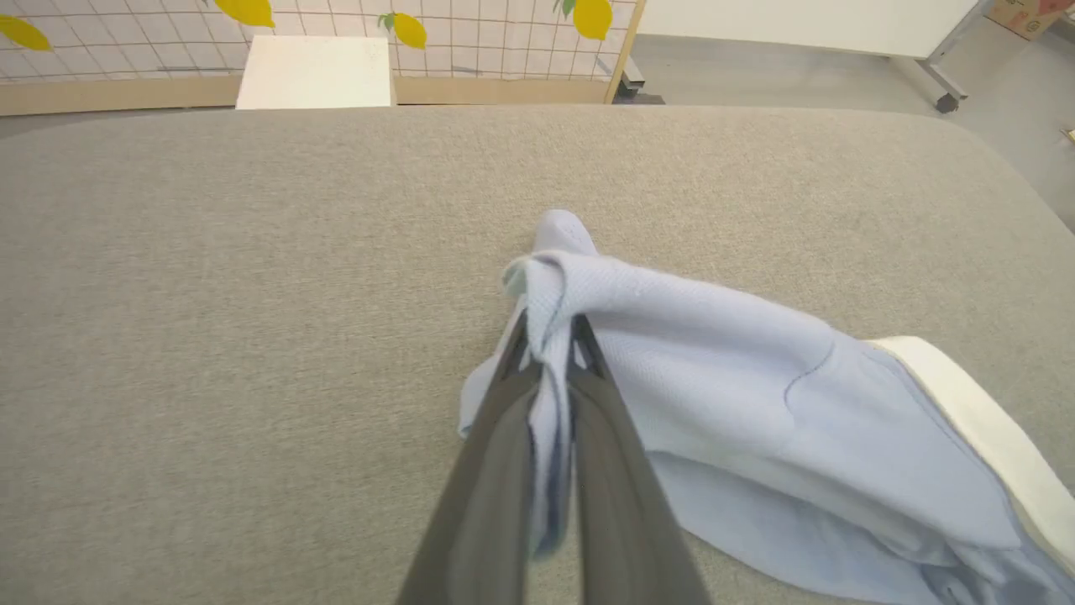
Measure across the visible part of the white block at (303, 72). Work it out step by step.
Real span ≈ 22.6 cm
Edge pixels: (243, 72), (390, 72)
Apparent span = 390 - 243 = 147 px
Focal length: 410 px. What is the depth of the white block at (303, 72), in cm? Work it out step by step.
Depth = focal length * real span / apparent span = 410 * 22.6 / 147 = 63.0 cm
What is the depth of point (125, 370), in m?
0.20
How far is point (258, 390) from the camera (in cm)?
19.9
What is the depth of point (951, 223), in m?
0.37
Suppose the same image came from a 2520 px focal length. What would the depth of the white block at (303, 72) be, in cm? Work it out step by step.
Depth = focal length * real span / apparent span = 2520 * 22.6 / 147 = 387.4 cm
